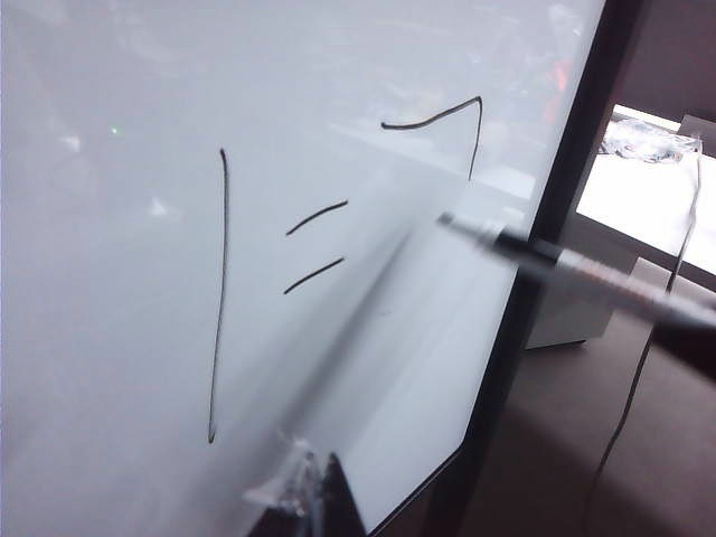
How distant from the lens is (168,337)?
17.4cm

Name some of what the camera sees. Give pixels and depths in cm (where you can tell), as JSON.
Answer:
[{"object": "bright white tabletop", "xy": [656, 197], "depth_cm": 93.1}, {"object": "thin hanging cable", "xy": [637, 380]}]

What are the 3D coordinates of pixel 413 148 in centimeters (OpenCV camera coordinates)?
(2.1, -5.5, 22.9)

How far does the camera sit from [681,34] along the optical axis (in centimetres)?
125.9

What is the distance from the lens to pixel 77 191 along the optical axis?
0.130 metres

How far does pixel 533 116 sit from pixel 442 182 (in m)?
0.089

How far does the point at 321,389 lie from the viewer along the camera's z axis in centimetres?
26.5

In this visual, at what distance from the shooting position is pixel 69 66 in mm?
117

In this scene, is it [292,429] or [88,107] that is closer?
[88,107]

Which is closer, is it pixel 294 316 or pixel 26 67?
pixel 26 67

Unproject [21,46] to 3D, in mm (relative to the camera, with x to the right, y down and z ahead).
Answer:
(-74, -48, 108)

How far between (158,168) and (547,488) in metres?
1.370

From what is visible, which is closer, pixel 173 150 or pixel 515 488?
pixel 173 150

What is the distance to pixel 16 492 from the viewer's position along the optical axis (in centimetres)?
15.7

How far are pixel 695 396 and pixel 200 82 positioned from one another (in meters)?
1.882

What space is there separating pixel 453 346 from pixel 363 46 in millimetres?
254

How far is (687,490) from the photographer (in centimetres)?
131.2

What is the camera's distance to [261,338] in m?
0.210
